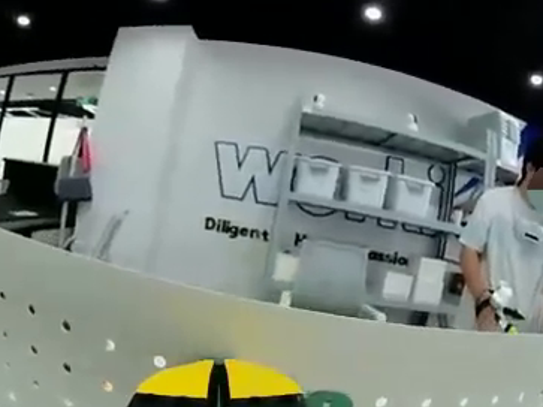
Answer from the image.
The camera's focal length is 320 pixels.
Question: So is point x=223, y=53 further from the camera than 5m, would you say?
Answer: no

Question: depth check: point x=15, y=115 vs point x=275, y=109, which is farther
Answer: point x=15, y=115

Question: i need the depth for point x=216, y=138
In m, please.
Answer: 2.56m

